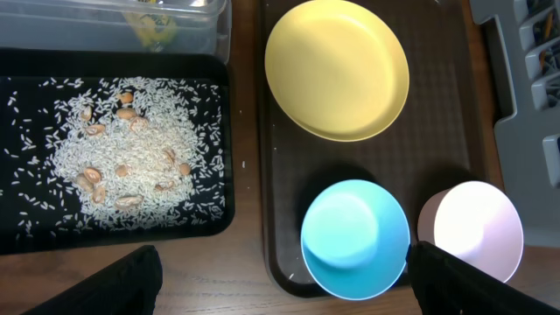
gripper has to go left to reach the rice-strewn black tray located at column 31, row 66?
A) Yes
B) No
A
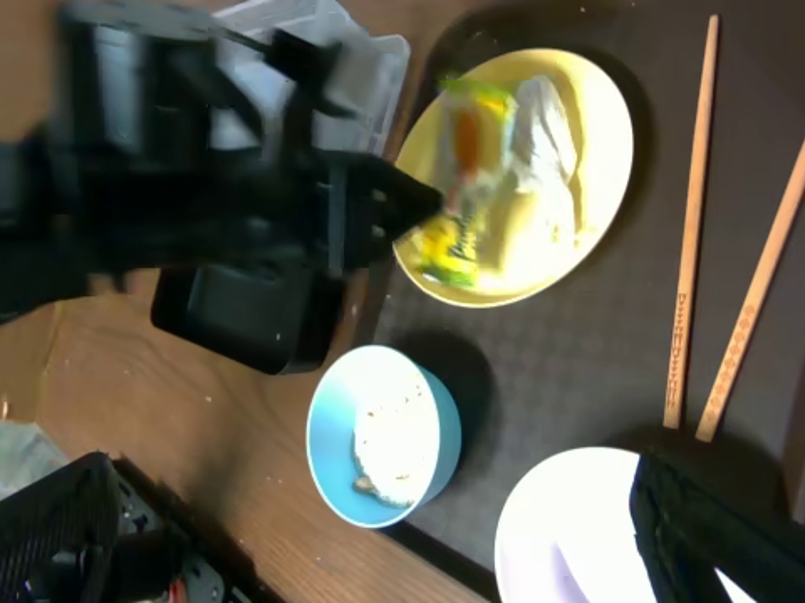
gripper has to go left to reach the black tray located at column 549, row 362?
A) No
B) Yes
A
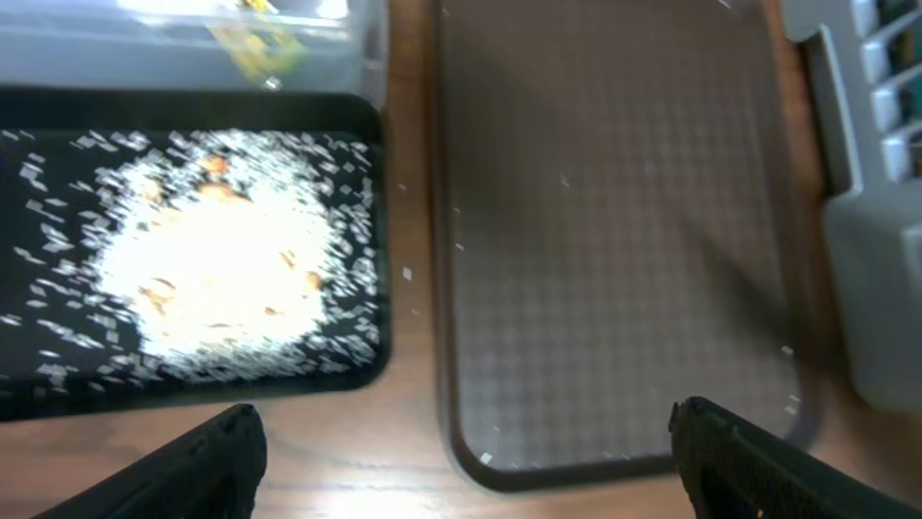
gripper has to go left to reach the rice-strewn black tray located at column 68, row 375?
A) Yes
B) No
A
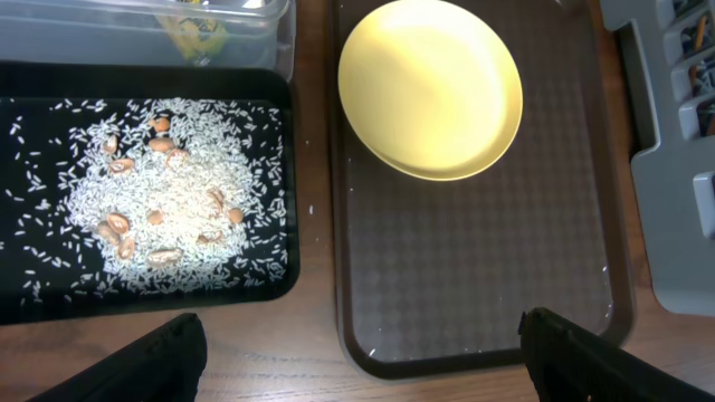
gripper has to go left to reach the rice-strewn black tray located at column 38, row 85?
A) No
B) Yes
B
